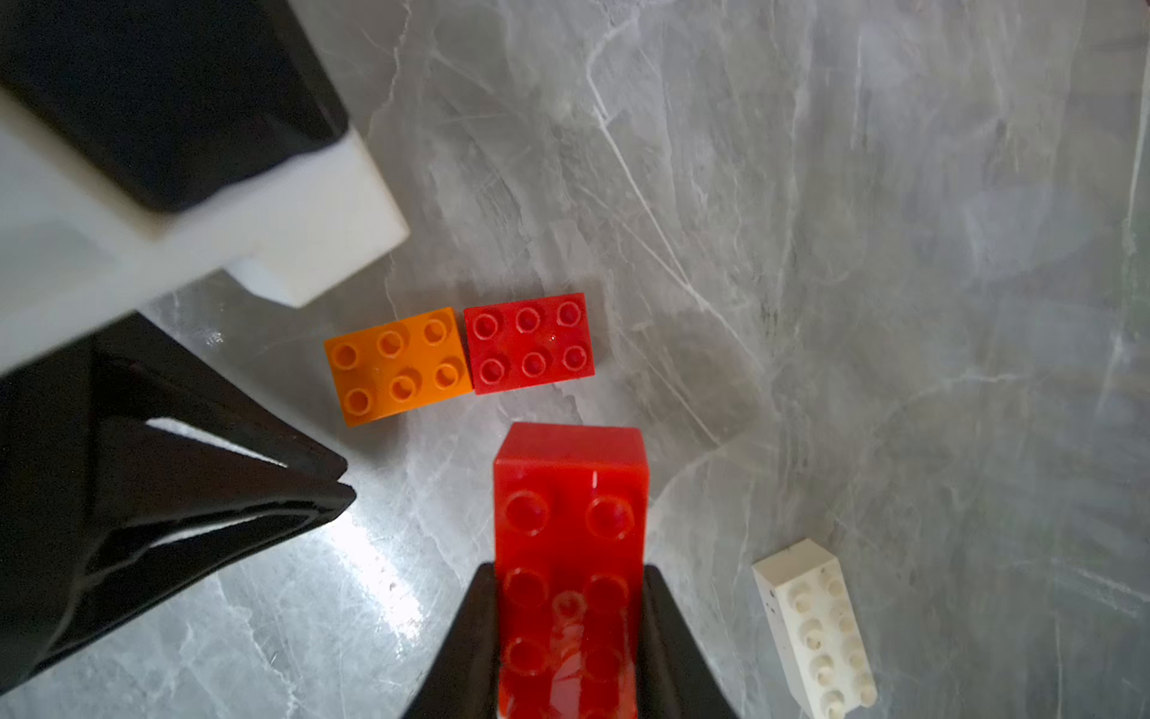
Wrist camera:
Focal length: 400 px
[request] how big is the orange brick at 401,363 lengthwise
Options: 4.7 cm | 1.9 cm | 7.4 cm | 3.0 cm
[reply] 4.7 cm
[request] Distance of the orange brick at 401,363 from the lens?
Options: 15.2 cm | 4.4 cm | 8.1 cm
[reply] 15.2 cm
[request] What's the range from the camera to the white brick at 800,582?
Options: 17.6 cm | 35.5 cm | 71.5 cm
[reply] 17.6 cm
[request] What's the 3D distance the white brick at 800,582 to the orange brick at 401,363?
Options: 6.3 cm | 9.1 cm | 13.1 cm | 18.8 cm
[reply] 18.8 cm
